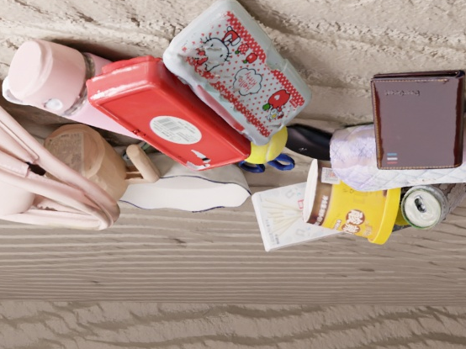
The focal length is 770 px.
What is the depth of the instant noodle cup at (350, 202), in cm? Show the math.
Opposite edges: (305, 189), (397, 216)
Actual size ≈ 13.3 cm
Size in the image = √((397 - 305)² + (216 - 189)²) = 96 px
Depth = focal length × actual size / size in the image = 770 × 13.3 / 96 = 106.7 cm
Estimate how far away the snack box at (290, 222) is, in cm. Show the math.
Opposite edges: (264, 249), (337, 231)
Actual size ≈ 10.9 cm
Size in the image = √((337 - 264)² + (249 - 231)²) = 75 px
Depth = focal length × actual size / size in the image = 770 × 10.9 / 75 = 111.9 cm
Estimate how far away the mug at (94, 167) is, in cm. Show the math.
Opposite edges: (64, 124), (145, 183)
Actual size ≈ 12.3 cm
Size in the image = √((145 - 64)² + (183 - 124)²) = 100 px
Depth = focal length × actual size / size in the image = 770 × 12.3 / 100 = 94.7 cm
